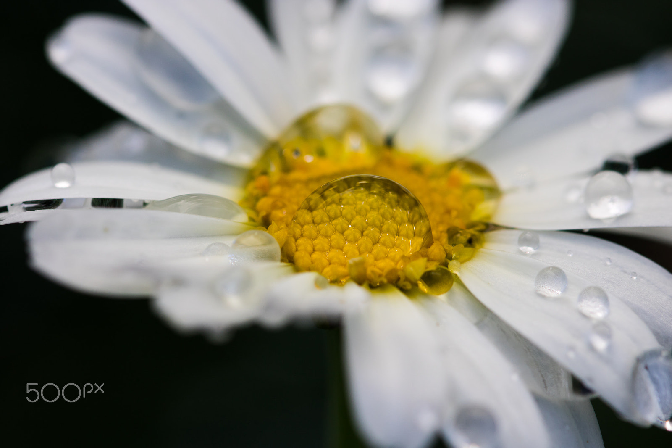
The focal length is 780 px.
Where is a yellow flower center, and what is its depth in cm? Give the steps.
Position in the image: (368, 204)
Edges: (250, 170), (482, 237)
Apparent size = √((482 - 250)² + (237 - 170)²) = 241 px
Real size ≈ 1.1 cm
Distance from the camera = focal length · real size / apparent size = 780 · 1.1 / 241 = 3.6 cm
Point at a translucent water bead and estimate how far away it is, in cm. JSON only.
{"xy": [201, 206], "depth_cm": 3.1}
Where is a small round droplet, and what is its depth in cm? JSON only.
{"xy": [608, 196], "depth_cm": 3.3}
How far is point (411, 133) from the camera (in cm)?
4.2
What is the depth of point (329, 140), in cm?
3.8
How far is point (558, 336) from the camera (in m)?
0.03
